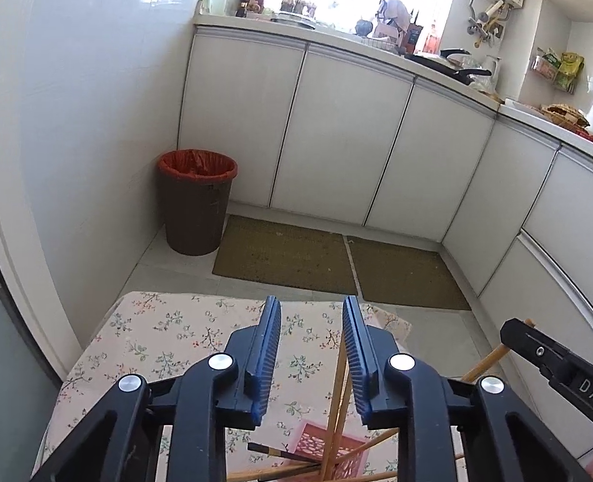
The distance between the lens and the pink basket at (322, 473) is 23.9 cm.
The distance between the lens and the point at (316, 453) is 25.8 cm.
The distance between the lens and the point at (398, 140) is 103.7 cm.
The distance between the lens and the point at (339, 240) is 127.4 cm.
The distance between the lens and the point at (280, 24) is 79.3 cm.
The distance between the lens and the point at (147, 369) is 36.6 cm.
